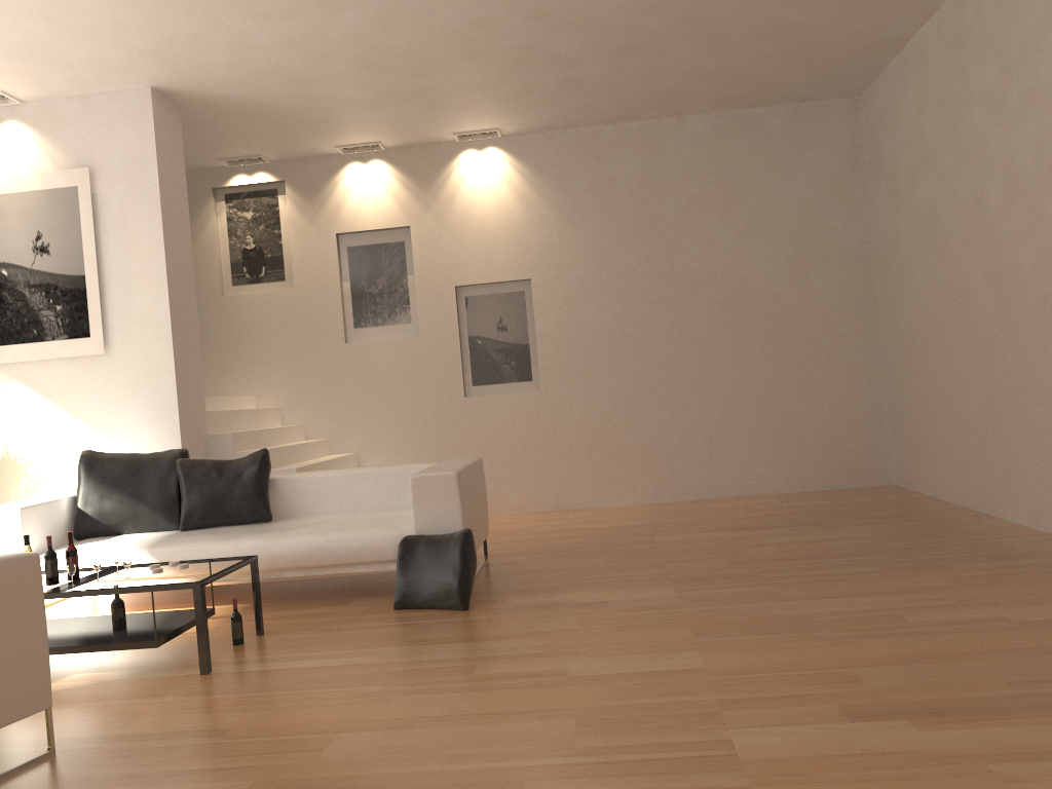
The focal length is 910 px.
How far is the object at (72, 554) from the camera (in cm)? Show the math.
Edge pixels: (71, 531), (74, 583)
Physical span ≈ 26.8 cm
Span in the image = √((74 - 71)² + (583 - 531)²) = 52 px
Depth = focal length × physical span / span in the image = 910 × 26.8 / 52 = 469.0 cm
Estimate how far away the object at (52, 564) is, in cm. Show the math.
Edge pixels: (49, 535), (53, 585)
Physical span ≈ 24.7 cm
Span in the image = √((53 - 49)² + (585 - 535)²) = 50 px
Depth = focal length × physical span / span in the image = 910 × 24.7 / 50 = 449.5 cm
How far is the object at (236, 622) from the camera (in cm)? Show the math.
Edge pixels: (234, 598), (238, 645)
Physical span ≈ 24.6 cm
Span in the image = √((238 - 234)² + (645 - 598)²) = 47 px
Depth = focal length × physical span / span in the image = 910 × 24.6 / 47 = 476.3 cm
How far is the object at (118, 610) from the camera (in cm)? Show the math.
Edge pixels: (117, 592), (120, 631)
Physical span ≈ 19.6 cm
Span in the image = √((120 - 117)² + (631 - 592)²) = 39 px
Depth = focal length × physical span / span in the image = 910 × 19.6 / 39 = 457.3 cm
